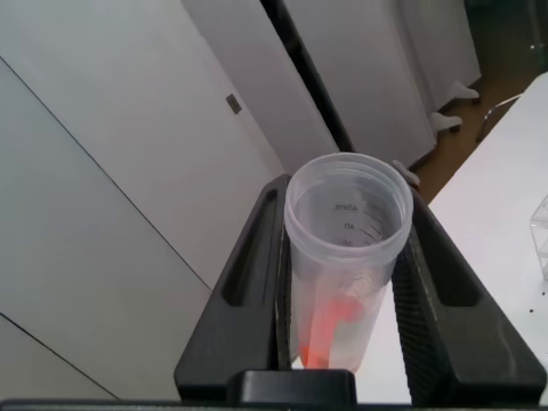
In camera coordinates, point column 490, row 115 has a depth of 182.8cm.
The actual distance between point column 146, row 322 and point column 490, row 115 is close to 184.5cm.
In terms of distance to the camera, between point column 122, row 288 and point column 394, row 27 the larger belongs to point column 394, row 27.
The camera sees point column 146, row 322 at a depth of 113.1cm.
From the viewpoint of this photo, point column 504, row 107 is 181.4cm away.
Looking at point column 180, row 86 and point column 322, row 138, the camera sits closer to point column 180, row 86.
